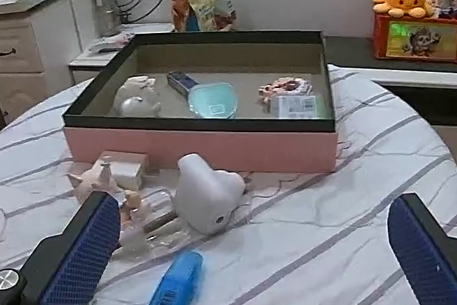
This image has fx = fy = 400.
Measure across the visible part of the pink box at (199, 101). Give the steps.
Actual span ≈ 28.8 cm
Opposite edges: (74, 101), (332, 101)
Span in the image = 332 - 74 = 258 px
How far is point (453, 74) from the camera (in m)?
1.201
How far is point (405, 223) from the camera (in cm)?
10.2
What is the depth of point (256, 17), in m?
1.560
